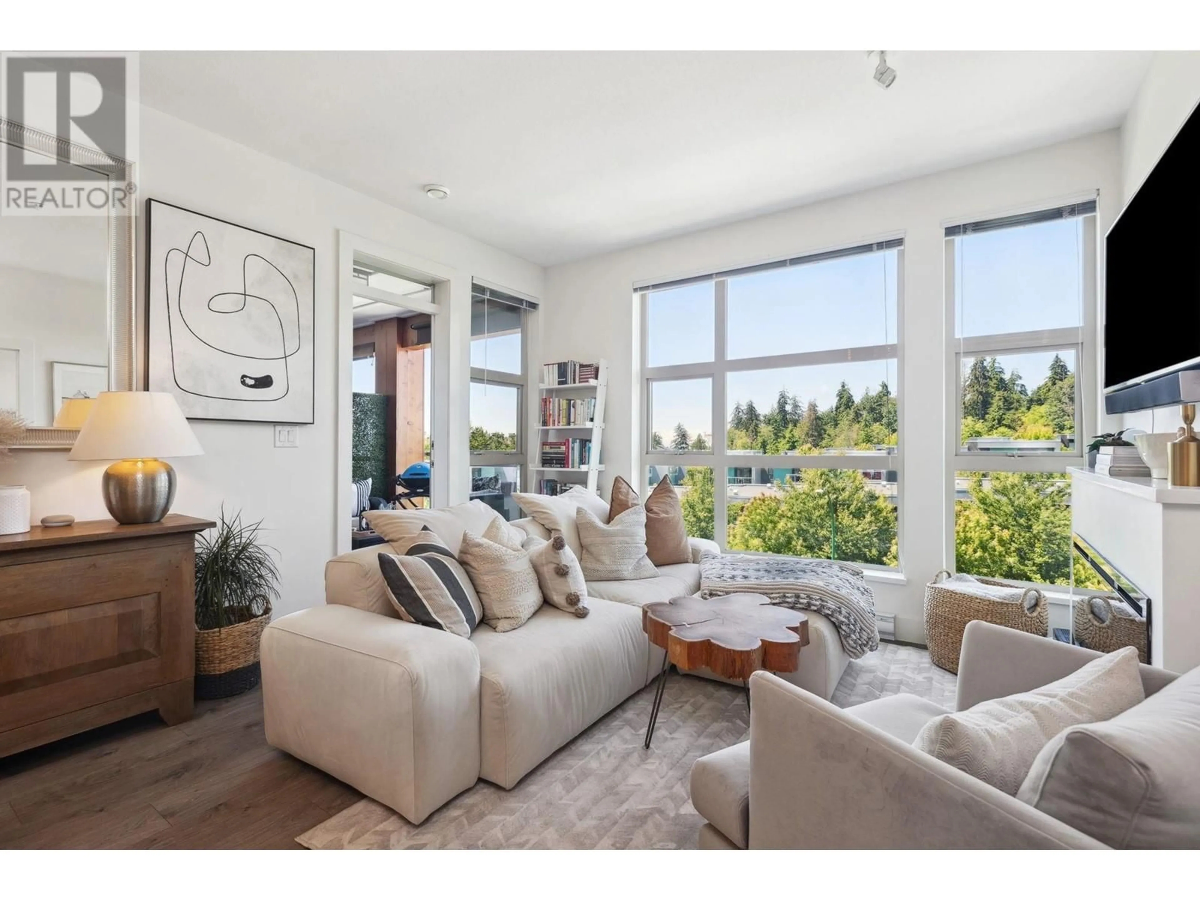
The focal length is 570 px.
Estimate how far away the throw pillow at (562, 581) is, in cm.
238.5
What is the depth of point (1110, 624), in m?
2.086
